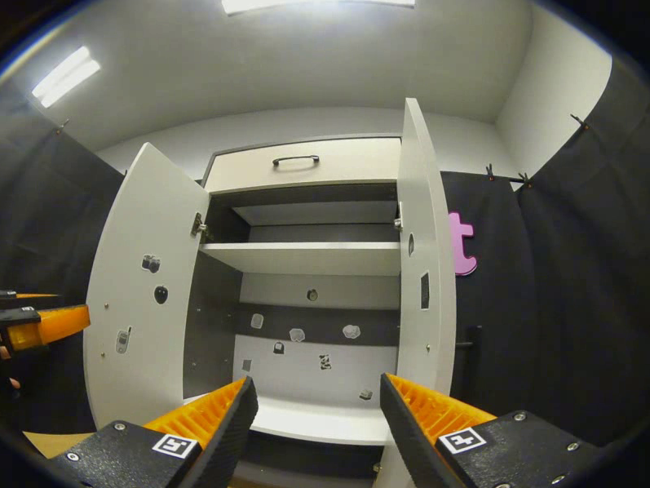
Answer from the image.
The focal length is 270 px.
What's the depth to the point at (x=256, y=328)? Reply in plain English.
Depth: 83 cm.

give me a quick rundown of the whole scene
A white cabinet stands open in front of the gripper, with small grey and black stickers on its inside surfaces. Dark curtains hang on both sides, and a pink shape is visible to the right of it. Bright lights are on overhead, and orange and black gripper jaws reach in from the bottom.

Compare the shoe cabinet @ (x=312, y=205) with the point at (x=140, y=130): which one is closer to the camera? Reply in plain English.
Should be the shoe cabinet @ (x=312, y=205).

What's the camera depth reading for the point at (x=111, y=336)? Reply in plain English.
It's about 31 cm away.

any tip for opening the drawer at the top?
Grip the middle of the dark bar handle and pull it straight out gently.

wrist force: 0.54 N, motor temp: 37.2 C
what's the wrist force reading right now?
The wrist force reads 0.54 N.

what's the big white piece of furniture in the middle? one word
Cabinet

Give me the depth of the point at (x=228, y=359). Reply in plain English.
It's 75 cm away.

